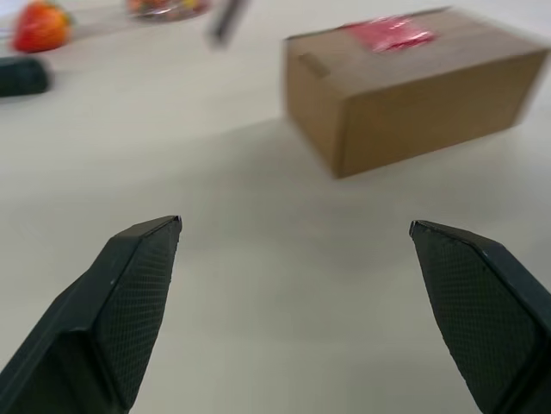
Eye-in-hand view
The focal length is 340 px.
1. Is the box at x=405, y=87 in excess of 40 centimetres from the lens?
No
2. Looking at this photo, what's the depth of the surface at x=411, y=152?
24.2 centimetres
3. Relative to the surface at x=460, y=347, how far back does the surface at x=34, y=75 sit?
27.5 centimetres
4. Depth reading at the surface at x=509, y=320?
6.2 centimetres
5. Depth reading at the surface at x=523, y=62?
22.4 centimetres
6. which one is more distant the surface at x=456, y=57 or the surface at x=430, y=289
The surface at x=456, y=57
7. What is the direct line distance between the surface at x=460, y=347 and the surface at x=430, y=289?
1.9 centimetres
